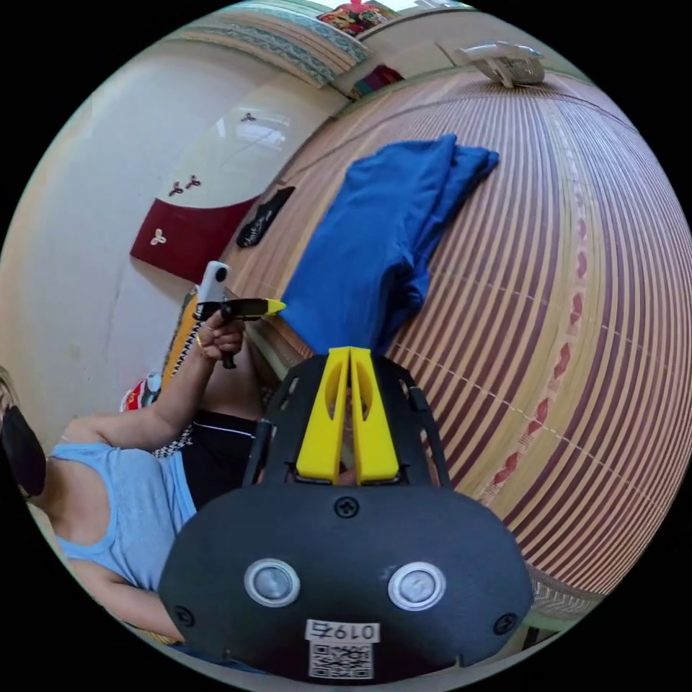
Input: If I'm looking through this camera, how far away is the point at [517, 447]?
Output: approx. 12 cm
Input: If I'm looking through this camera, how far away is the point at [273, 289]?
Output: approx. 51 cm
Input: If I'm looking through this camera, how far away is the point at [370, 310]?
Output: approx. 20 cm
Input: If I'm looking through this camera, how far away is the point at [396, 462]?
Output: approx. 6 cm
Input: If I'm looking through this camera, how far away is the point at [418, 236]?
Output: approx. 21 cm
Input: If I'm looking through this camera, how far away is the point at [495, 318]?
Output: approx. 16 cm
